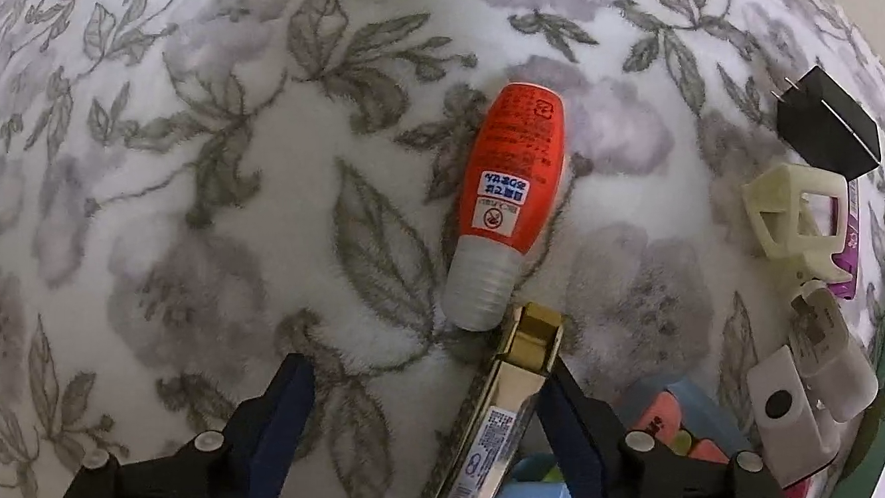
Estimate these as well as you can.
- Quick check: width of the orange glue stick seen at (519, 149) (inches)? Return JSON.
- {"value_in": 1.0}
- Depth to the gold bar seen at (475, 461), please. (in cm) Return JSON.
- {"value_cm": 9.7}
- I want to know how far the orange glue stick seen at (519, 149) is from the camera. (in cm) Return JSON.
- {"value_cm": 11.2}
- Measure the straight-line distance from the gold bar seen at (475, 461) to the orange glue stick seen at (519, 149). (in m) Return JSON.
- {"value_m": 0.087}
